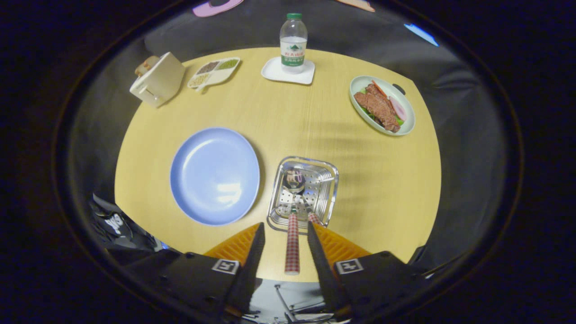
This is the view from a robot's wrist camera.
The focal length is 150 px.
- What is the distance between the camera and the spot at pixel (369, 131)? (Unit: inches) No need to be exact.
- ~12 inches.
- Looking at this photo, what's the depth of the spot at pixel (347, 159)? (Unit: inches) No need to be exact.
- ~12 inches.
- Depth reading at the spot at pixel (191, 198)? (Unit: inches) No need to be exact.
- ~11 inches.
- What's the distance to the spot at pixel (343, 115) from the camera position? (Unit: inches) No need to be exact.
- ~12 inches.
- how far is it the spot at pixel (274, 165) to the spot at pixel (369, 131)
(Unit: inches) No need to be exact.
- ~10 inches.
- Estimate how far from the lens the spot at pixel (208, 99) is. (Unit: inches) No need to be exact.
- ~12 inches.
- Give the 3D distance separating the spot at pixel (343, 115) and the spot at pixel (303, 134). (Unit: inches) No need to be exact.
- ~5 inches.
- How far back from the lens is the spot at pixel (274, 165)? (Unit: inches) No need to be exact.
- ~12 inches.
